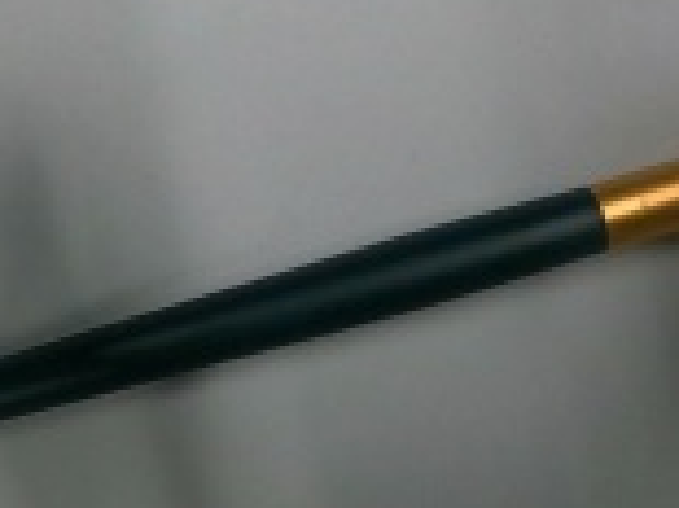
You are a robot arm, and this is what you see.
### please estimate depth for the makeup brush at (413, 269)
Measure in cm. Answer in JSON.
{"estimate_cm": 10.5}

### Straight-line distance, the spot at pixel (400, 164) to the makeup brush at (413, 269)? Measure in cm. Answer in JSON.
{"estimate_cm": 1.3}

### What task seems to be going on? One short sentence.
The camera seems to be viewing a slim handled object up close, but no clear task is visible.

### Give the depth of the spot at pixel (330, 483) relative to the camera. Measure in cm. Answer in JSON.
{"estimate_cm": 11.0}

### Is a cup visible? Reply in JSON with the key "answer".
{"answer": "no"}

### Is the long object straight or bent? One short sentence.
The visible part of the long object is straight.

